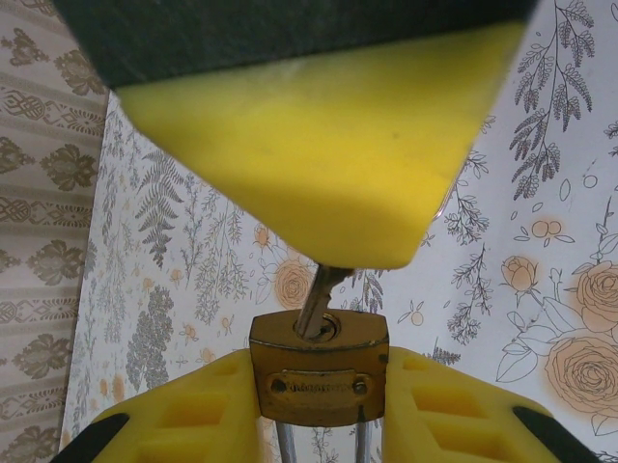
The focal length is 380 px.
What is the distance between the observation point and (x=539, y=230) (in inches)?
7.88

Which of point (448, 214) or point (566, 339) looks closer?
point (566, 339)

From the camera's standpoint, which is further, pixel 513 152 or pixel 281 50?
pixel 513 152

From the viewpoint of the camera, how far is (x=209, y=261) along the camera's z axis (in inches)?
14.49

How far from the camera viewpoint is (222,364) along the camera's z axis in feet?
0.27

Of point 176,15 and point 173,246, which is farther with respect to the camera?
point 173,246

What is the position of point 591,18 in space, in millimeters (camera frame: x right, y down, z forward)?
(145, -111, 193)

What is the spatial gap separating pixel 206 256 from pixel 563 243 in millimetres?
296

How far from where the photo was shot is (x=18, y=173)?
1.649ft

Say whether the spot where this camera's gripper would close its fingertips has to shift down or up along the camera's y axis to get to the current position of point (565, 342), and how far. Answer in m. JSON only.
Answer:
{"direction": "down", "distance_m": 0.022}

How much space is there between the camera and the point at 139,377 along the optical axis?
0.43 metres

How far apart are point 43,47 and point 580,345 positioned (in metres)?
0.67

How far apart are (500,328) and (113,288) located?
0.46 metres

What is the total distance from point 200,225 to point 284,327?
0.32 metres

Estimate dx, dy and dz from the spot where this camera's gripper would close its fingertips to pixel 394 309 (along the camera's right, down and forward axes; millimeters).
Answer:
(52, 16, 154)

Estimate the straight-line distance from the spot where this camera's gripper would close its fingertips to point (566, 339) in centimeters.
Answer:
16.0

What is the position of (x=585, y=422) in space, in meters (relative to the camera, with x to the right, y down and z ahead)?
(0.133, 0.093, 0.182)

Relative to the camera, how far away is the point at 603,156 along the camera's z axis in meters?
0.19

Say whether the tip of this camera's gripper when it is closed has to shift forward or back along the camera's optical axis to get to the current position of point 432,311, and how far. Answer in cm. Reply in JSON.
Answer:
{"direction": "forward", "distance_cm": 13.8}

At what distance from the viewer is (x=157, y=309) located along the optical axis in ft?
1.37

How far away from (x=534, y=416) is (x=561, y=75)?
0.20m

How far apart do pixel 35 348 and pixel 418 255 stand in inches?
23.12

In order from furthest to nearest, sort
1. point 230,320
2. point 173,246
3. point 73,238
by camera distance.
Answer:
point 73,238 > point 173,246 > point 230,320

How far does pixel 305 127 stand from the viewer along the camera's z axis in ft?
0.10

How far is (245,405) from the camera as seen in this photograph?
0.219 feet

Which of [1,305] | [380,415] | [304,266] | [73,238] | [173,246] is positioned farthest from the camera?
[73,238]

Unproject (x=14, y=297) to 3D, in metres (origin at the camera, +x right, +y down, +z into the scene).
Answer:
(-0.415, 0.091, 0.519)
